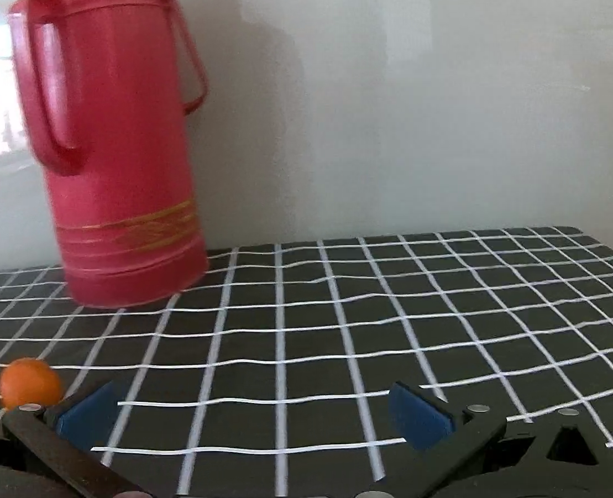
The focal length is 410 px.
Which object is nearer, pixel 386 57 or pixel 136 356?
pixel 136 356

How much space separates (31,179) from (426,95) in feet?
1.63

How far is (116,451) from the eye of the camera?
0.603 feet

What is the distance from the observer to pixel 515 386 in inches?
8.89

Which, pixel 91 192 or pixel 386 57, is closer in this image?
pixel 91 192

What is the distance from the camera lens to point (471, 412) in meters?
0.09

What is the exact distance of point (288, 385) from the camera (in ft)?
0.79

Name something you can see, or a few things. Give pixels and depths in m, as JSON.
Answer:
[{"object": "glossy pale wall", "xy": [420, 95], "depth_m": 0.450}]

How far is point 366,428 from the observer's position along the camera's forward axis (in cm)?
20.5

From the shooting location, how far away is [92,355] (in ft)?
0.88

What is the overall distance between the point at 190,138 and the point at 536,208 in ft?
1.50

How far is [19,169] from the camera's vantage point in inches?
16.90

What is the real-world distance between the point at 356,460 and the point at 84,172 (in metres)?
0.29

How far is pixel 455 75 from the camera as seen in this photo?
44.5 cm

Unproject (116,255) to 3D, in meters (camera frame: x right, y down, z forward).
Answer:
(-0.161, 0.003, 0.326)

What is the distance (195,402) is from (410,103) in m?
0.39

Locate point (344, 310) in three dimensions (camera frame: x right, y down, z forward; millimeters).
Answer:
(30, 48, 323)

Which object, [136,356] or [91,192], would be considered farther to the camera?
[91,192]
